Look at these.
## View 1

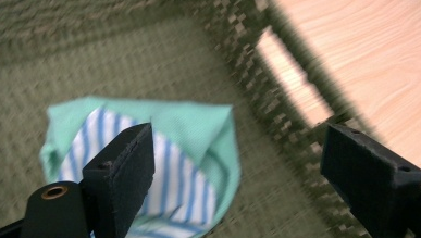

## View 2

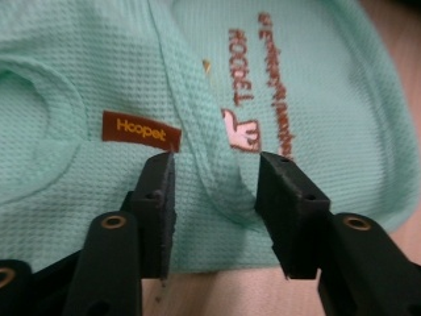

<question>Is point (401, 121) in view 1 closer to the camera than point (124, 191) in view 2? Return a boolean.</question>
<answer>False</answer>
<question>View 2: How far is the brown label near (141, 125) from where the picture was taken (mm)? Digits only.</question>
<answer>99</answer>
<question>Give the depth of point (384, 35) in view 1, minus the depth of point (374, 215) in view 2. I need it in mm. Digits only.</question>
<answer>204</answer>
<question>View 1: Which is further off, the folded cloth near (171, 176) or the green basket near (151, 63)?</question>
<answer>green basket</answer>
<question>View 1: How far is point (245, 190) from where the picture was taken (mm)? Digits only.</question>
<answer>222</answer>
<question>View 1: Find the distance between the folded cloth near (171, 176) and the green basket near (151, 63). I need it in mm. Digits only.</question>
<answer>128</answer>
